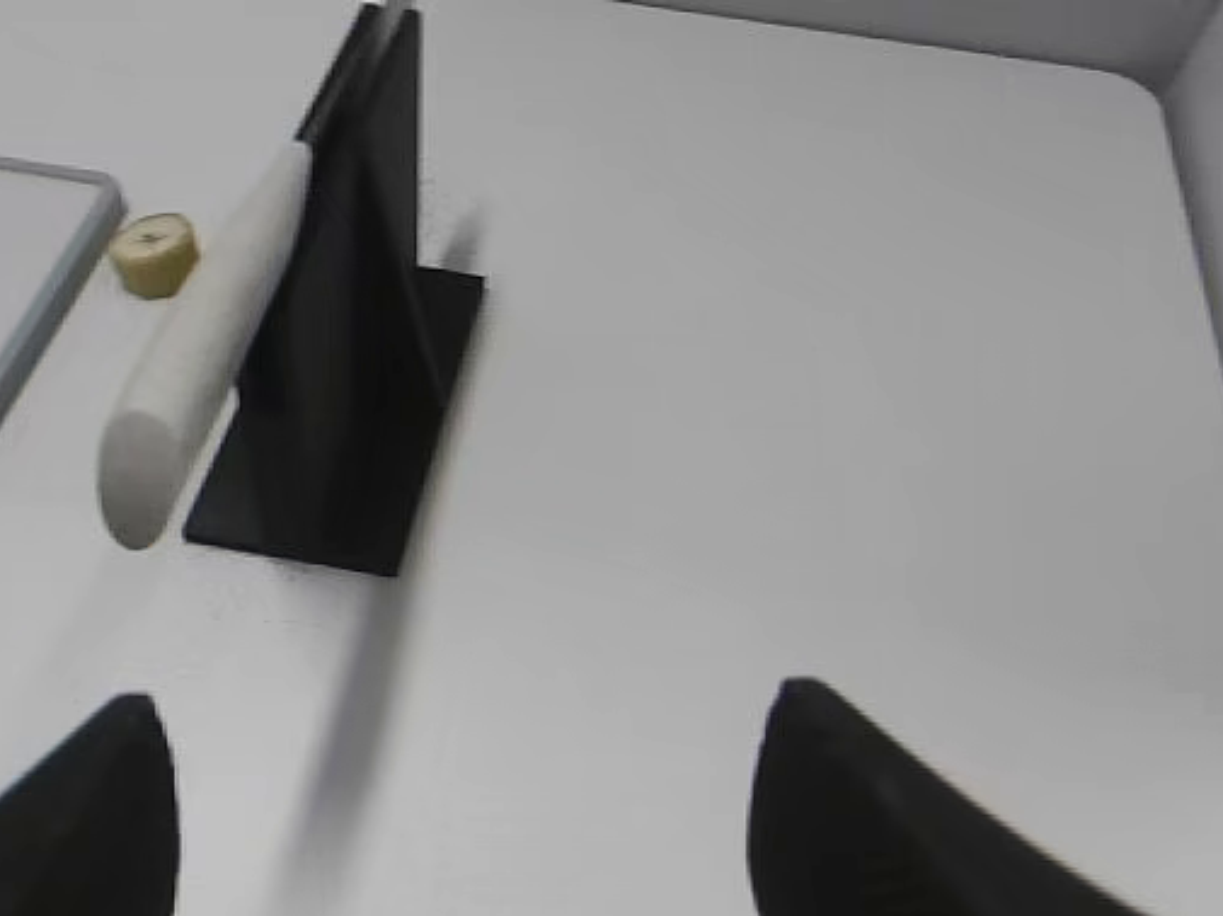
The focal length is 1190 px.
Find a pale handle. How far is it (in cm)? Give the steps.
Location: (173, 398)
Edges: (164, 321), (241, 357)
Apparent size = sqrt((241 - 164)^2 + (357 - 321)^2) = 85 px
Actual size ≈ 2.0 cm
Distance from the camera = focal length * actual size / apparent size = 1190 * 2.0 / 85 = 28.0 cm
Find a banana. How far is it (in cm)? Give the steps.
Location: (151, 253)
Edges: (119, 275), (195, 237)
Apparent size = sqrt((195 - 119)^2 + (275 - 237)^2) = 85 px
Actual size ≈ 3.4 cm
Distance from the camera = focal length * actual size / apparent size = 1190 * 3.4 / 85 = 47.6 cm
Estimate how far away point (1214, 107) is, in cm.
56.8
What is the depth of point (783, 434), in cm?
45.9
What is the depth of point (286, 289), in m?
0.329
